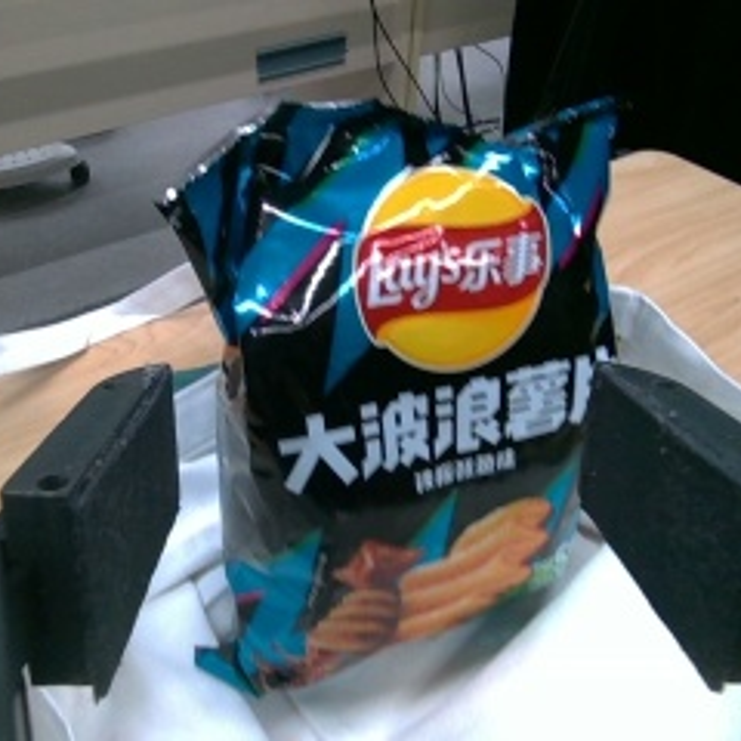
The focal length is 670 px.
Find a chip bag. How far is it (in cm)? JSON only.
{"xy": [390, 236], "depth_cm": 18.5}
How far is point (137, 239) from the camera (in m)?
1.65
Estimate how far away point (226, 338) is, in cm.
18.4
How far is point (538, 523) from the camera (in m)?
0.22
